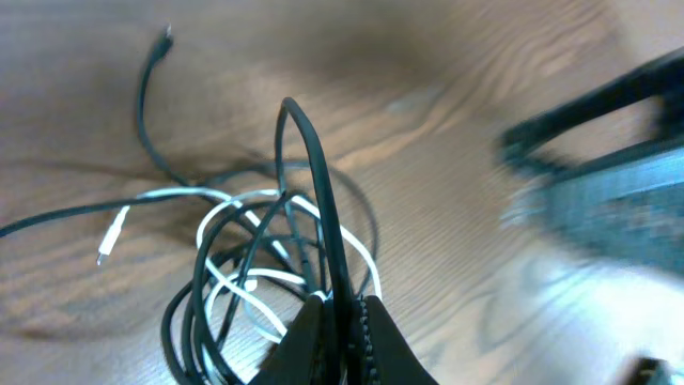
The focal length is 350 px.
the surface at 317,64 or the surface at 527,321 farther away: The surface at 527,321.
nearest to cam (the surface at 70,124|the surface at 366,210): The surface at 70,124.
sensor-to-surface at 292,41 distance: 13 in.
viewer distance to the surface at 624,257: 4 in.
